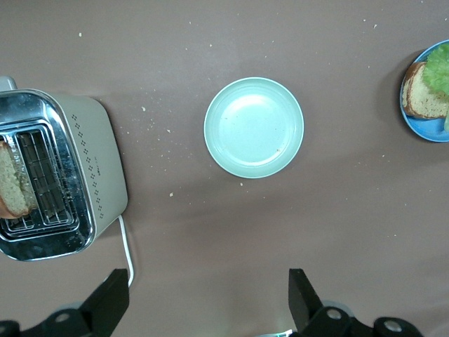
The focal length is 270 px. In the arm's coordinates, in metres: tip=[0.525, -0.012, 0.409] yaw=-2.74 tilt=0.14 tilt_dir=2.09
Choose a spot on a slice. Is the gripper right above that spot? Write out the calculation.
Slice: at (13, 184)
Where the gripper would land: (218, 156)
Offset right in the picture ≈ -0.284 m
Offset up in the picture ≈ 0.000 m
Picture right, in the arm's axes = (cos(yaw), sin(yaw)) = (cos(-2.74), sin(-2.74)) = (-0.920, -0.391)
Picture up, in the arm's axes = (-sin(yaw), cos(yaw)) = (0.391, -0.920)
Move = offset right * picture right + offset up * picture up = -0.284 * (-0.920, -0.391) + 0.000 * (0.391, -0.920) = (0.261, 0.111) m
Goal = tip + move = (0.525, -0.012) + (0.261, 0.111) = (0.786, 0.099) m
Length of the move = sqrt(0.261^2 + 0.111^2) = 0.284 m
Lined up (within 0.02 m)? 0.284 >= 0.02, so no
